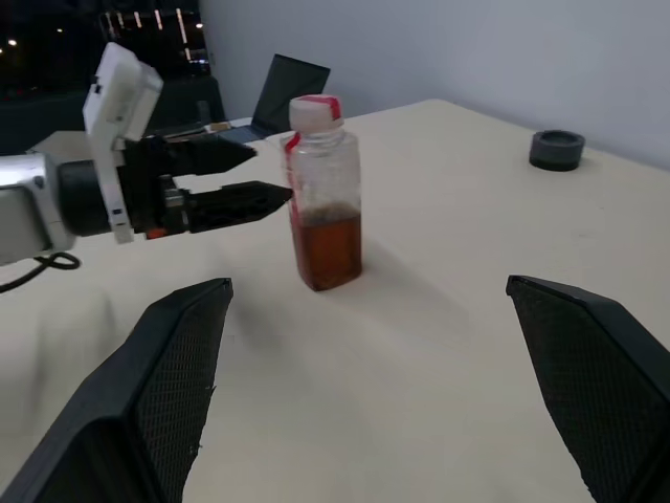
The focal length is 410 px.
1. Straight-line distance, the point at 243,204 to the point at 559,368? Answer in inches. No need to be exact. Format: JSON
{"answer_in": 9}
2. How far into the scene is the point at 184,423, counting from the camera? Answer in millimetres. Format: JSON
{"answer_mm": 71}
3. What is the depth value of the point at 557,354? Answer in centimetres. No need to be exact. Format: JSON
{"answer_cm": 8}
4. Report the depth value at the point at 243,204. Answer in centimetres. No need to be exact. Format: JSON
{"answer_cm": 28}
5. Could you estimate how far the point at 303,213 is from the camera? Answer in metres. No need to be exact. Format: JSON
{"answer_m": 0.32}
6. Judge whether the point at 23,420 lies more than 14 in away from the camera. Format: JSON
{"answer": false}
